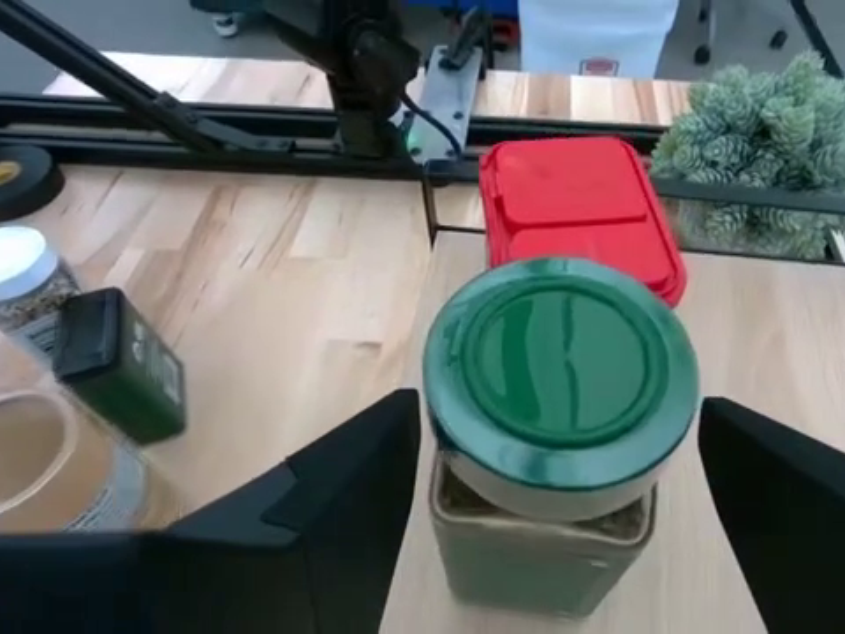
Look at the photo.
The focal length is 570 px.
If one arm comes in from the left edge of the photo and another from the right, which arm is nearer to the green-lidded jar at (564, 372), left or right?
right

In a top-bottom mirrored copy of this photo, which side shows the green-lidded jar, left or right?
right

